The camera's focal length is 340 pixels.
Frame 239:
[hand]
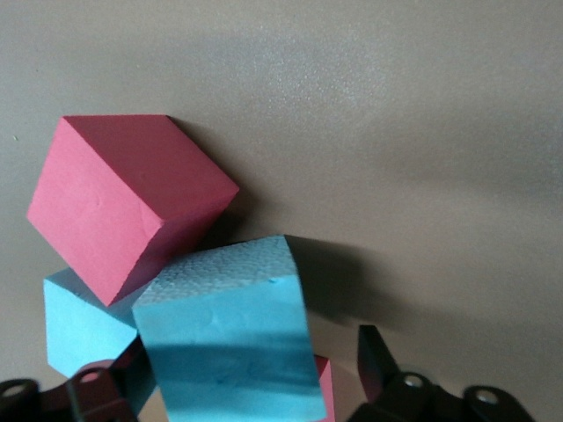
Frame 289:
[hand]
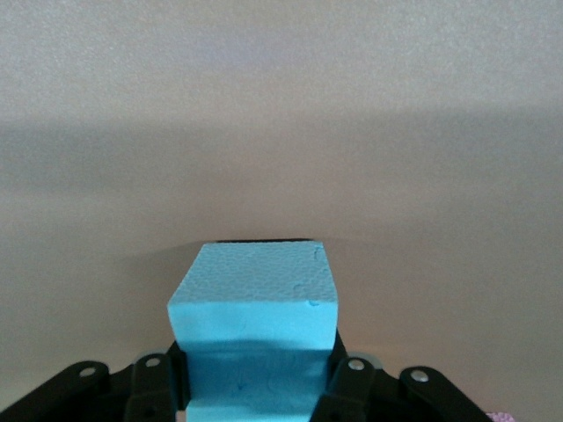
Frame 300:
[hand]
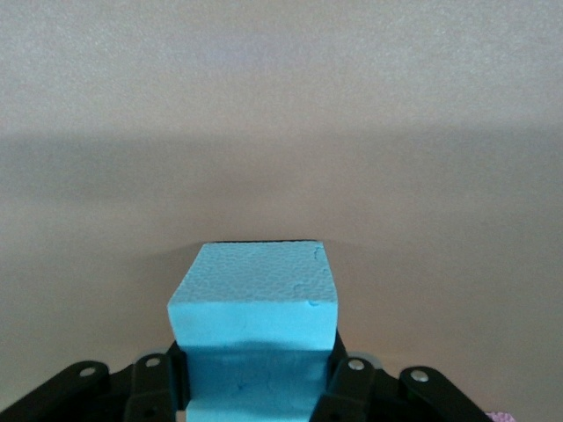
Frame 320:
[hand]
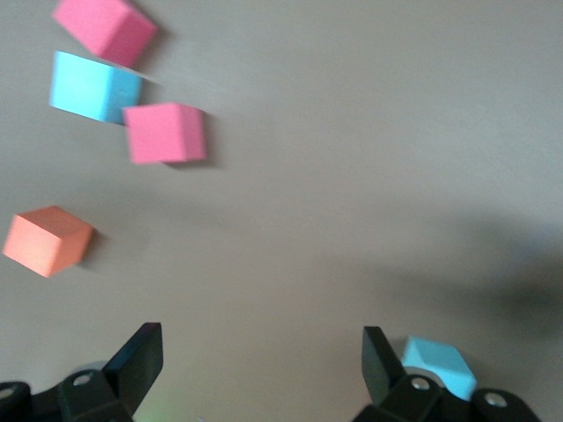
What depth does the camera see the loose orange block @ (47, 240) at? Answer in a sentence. The camera is separated from the loose orange block @ (47, 240) by 0.407 metres.
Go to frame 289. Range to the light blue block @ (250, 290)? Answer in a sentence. From the look of it, the light blue block @ (250, 290) is 0.124 metres from the camera.
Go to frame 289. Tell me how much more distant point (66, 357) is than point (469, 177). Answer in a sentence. Measured from the camera, point (66, 357) sits behind point (469, 177) by 0.033 metres.
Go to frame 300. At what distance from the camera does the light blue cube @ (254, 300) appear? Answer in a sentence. The picture puts the light blue cube @ (254, 300) at a depth of 0.118 metres.
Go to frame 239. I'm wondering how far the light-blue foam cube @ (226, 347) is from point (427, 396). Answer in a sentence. The distance from point (427, 396) to the light-blue foam cube @ (226, 347) is 0.069 metres.
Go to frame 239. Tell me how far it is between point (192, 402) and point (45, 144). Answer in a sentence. The vector from point (192, 402) to point (45, 144) has a length of 0.200 metres.
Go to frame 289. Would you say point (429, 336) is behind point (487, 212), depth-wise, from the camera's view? yes
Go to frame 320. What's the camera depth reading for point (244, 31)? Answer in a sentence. The camera depth at point (244, 31) is 0.384 metres.
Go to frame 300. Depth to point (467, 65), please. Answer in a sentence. Point (467, 65) has a depth from the camera of 0.146 metres.
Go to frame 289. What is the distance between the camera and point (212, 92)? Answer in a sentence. The z-distance from the camera to point (212, 92) is 0.151 metres.
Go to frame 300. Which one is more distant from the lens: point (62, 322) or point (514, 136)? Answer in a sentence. Comparing point (514, 136) and point (62, 322), the more distant object is point (62, 322).
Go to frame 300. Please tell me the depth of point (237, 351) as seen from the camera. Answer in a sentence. The camera sees point (237, 351) at a depth of 0.123 metres.
